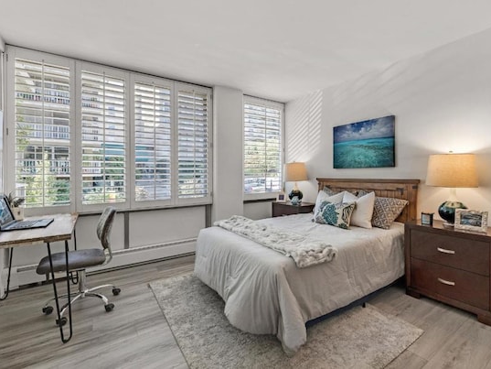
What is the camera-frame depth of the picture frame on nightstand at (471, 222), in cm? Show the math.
Edge pixels: (454, 218), (487, 222)
Real size parallel to the image plane ~ 29.8 cm
Size in the image = sqrt((487 - 454)**2 + (222 - 218)**2) = 33 px
Focal length ~ 270 px
Depth = focal length * real size / size in the image = 270 * 29.8 / 33 = 243.8 cm
